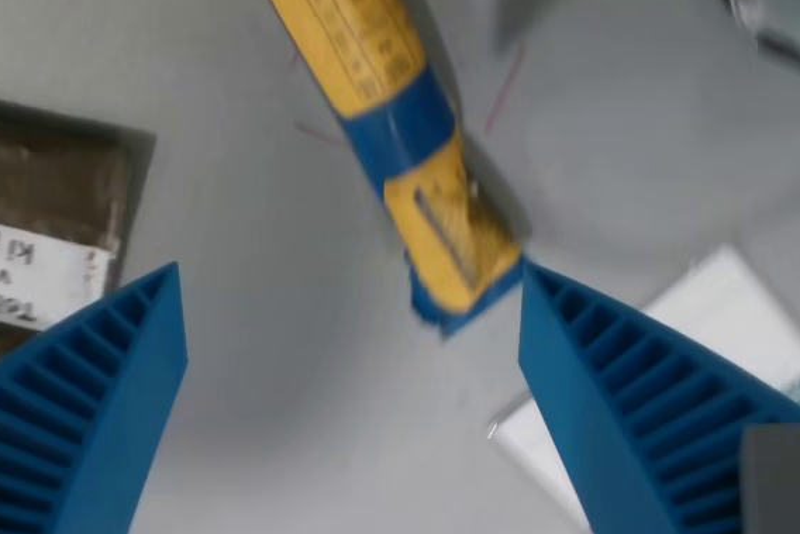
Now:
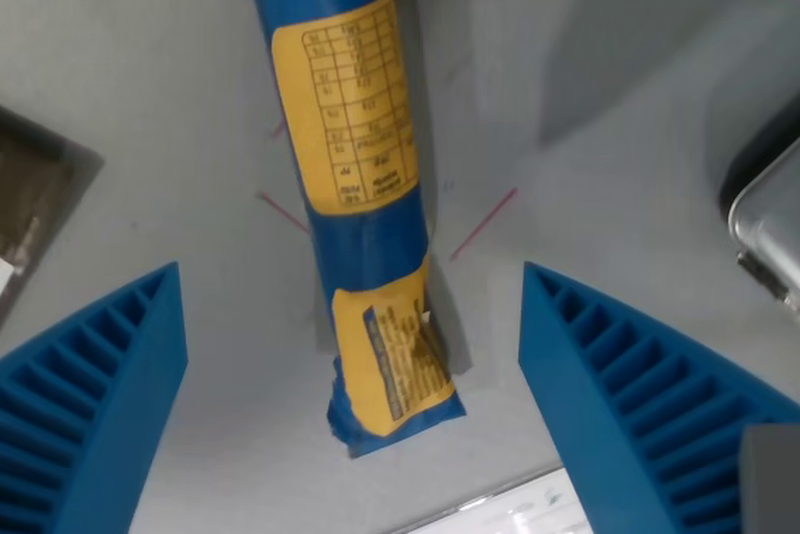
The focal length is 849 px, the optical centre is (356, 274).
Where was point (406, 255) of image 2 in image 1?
[434, 129]
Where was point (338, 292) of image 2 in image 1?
[386, 184]
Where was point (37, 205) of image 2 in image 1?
[110, 190]
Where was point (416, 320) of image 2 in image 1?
[462, 189]
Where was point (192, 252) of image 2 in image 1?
[253, 193]
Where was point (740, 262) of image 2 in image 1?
[761, 50]
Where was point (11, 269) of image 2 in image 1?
[107, 255]
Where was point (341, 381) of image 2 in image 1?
[415, 269]
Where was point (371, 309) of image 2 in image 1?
[418, 190]
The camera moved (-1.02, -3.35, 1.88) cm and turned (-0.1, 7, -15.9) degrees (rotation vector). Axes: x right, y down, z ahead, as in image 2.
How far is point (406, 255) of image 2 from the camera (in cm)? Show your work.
Same point in image 1: (434, 129)
Lens distortion: small
Without the rotation = (434, 129) rotated by (0.1, -7, 15.9) degrees = (368, 141)
Shift in y = 141 - 255 = -114 px
Pixels from centre = 141 - 274 = -133 px
Depth = (focal length · move down - pixels from centre · move ahead) / shift = (849 · (-3.35) - (-133) · 1.88) / (-114) = (-2844.15 - (-250.04)) / (-114) = -2594.11 / (-114) = 22.8 cm
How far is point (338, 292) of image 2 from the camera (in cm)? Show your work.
Same point in image 1: (386, 184)
Lens distortion: small
Without the rotation = (386, 184) rotated by (0.1, -7, 15.9) degrees = (307, 180)
Shift in y = 180 - 292 = -112 px
Pixels from centre = 180 - 274 = -94 px
Depth = (focal length · move down - pixels from centre · move ahead) / shift = (849 · (-3.35) - (-94) · 1.88) / (-112) = (-2844.15 - (-176.72)) / (-112) = -2667.43 / (-112) = 23.8 cm
